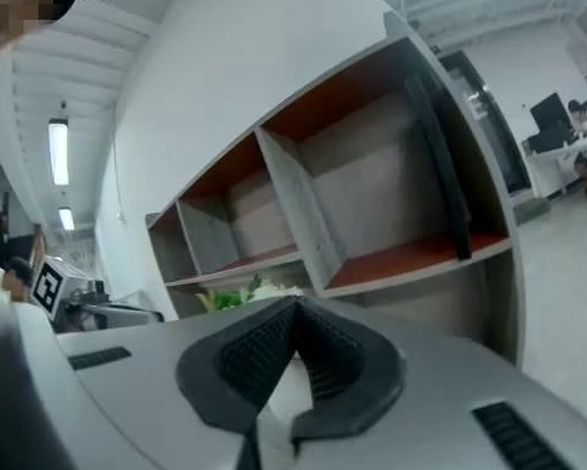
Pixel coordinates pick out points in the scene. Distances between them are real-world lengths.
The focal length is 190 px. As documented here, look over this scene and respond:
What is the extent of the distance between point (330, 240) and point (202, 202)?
1.206ft

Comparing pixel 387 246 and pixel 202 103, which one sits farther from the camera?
pixel 202 103

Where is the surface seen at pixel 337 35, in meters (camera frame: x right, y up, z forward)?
(0.096, 0.435, 0.266)

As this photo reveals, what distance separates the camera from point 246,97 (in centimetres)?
41.9

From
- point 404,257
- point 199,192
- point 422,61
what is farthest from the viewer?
point 199,192

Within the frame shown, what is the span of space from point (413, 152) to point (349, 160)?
12.0 centimetres

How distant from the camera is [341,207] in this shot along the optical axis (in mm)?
360

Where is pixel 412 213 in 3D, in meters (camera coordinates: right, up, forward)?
(0.212, 0.034, 0.298)

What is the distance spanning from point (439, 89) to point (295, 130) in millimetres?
239

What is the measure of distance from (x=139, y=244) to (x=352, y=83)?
4.811 ft

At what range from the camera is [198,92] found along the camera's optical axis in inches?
20.32

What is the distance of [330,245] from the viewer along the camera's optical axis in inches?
13.19

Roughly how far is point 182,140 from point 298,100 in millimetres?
604

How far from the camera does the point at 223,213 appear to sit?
53.7 cm

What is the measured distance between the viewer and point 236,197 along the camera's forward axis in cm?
50.1

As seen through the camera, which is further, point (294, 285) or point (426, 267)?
point (294, 285)

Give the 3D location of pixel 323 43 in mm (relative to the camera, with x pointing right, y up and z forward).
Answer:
(64, 426, 288)

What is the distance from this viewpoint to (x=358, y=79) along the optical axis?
203 mm

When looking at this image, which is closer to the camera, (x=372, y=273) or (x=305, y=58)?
(x=372, y=273)

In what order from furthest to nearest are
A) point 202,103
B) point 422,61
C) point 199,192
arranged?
point 202,103, point 199,192, point 422,61

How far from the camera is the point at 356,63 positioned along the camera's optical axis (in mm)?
169

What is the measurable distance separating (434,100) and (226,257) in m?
0.56

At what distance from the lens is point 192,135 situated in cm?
56.8
